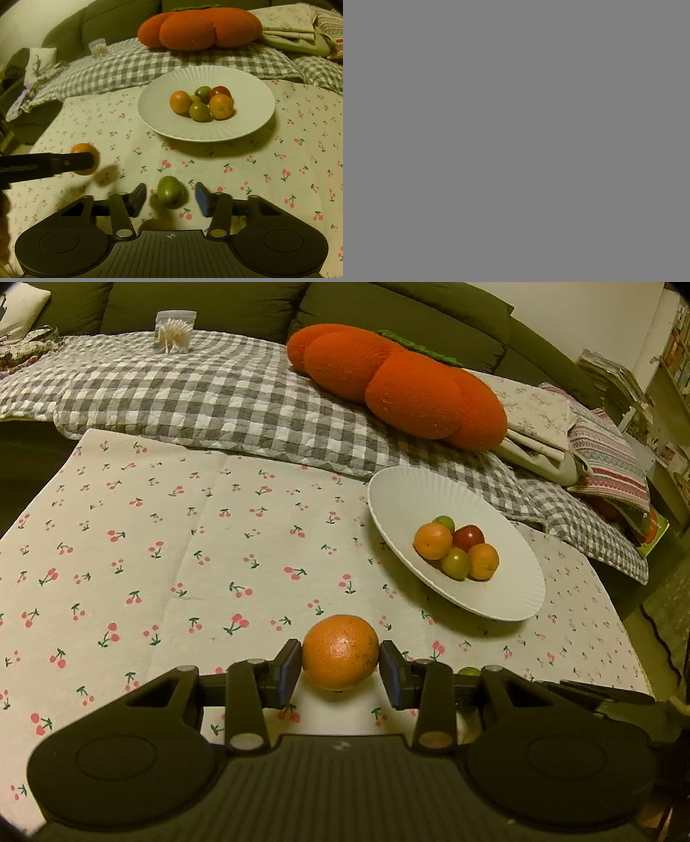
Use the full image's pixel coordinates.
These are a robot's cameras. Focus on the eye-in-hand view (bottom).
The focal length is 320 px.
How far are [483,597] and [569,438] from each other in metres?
0.61

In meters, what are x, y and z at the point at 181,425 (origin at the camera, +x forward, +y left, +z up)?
(0.295, 0.175, 0.160)

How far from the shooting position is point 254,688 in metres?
0.09

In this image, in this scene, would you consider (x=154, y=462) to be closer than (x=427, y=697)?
No

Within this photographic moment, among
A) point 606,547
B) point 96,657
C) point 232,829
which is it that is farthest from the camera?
point 606,547

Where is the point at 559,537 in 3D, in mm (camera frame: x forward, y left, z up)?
(448, -369, 57)

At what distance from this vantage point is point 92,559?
0.19 m

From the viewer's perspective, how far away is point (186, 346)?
0.40 metres

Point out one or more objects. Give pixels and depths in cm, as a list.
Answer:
- round orange citrus fruit [339,653]: 14.1 cm
- counter [173,558]: 21.4 cm

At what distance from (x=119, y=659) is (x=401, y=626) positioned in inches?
7.77

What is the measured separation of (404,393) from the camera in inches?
12.71

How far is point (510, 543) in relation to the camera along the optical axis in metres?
0.34

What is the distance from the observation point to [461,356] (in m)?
0.69

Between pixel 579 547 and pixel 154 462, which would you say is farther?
pixel 579 547

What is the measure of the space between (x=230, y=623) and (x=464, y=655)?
0.18 m

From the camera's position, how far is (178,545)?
224 mm

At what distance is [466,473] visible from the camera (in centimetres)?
41.3

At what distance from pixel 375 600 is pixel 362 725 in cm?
10.0
